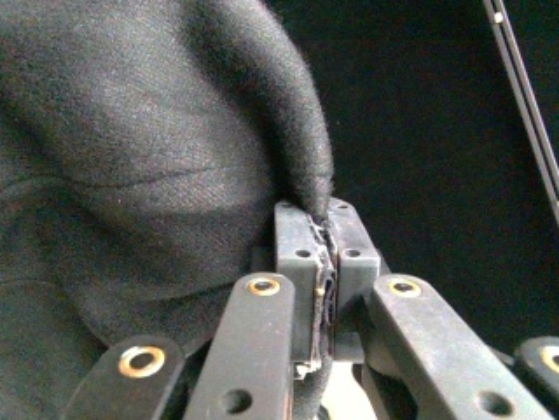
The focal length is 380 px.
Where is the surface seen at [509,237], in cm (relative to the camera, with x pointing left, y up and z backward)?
(-64.9, -7.6, -106.4)

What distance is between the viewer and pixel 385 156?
4.060 ft

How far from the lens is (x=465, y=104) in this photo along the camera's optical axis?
3.536ft

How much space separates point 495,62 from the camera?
1.016m

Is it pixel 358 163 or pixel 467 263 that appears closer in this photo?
pixel 467 263

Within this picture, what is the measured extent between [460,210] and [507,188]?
0.139 metres

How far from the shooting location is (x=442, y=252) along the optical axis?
3.858 feet

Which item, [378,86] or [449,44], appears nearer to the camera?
[449,44]

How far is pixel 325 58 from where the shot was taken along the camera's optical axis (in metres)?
1.303

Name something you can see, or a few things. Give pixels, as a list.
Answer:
- fabric [82, 193]

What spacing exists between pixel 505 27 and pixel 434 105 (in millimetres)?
257

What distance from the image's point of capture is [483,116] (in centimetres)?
105.7

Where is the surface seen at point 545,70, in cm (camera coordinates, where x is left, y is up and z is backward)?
(-67.1, 35.0, -94.5)

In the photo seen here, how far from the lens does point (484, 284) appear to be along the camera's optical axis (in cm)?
112.1

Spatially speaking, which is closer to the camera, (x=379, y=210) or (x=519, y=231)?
(x=519, y=231)

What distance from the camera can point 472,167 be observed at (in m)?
1.093

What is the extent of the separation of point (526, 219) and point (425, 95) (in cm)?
45.4

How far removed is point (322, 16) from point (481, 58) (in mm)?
540
